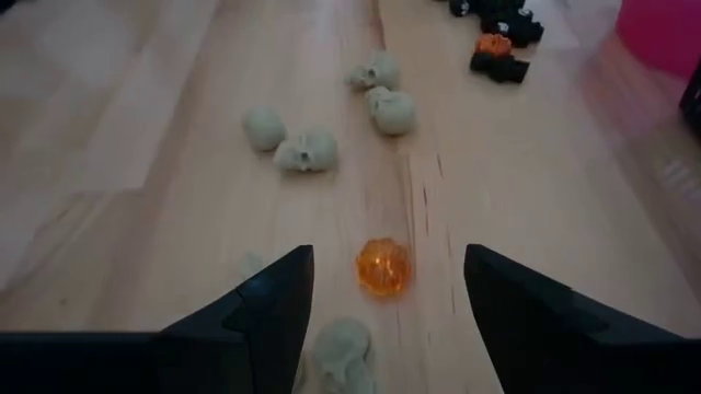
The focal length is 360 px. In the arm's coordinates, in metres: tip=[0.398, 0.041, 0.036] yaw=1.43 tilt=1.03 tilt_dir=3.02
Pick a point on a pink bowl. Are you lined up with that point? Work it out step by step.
Pink bowl: at (658, 26)
Where the gripper would land if lowered straight down: (384, 311)
Gap right in the image: about 0.173 m
Gap up in the image: about 0.162 m
Image right, in the arm's axes = (cos(yaw), sin(yaw)) = (cos(1.43), sin(1.43)) = (0.140, 0.990)
Image up, in the arm's axes = (-sin(yaw), cos(yaw)) = (-0.990, 0.140)
Move = gap right * image right + gap up * image up = 0.173 * (0.140, 0.990) + 0.162 * (-0.990, 0.140) = (-0.136, 0.194) m
Goal = tip + move = (0.398, 0.041) + (-0.136, 0.194) = (0.262, 0.235) m
Length of the move = sqrt((-0.136)^2 + 0.194^2) = 0.237 m
Lined up (within 0.02 m)? 0.237 >= 0.02, so no
